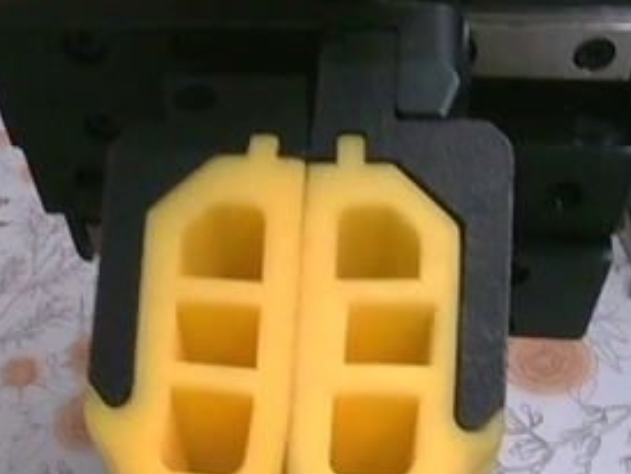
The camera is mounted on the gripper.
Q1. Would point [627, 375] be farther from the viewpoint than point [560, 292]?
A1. yes

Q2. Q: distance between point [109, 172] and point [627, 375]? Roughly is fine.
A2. Straight line: 31 centimeters.

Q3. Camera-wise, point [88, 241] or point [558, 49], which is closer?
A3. It's point [558, 49].

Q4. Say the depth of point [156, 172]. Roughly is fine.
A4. Around 12 centimeters.

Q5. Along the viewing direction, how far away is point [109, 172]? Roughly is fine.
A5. Looks like 12 centimeters.

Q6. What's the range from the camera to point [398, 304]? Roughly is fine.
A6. Estimated at 11 centimeters.

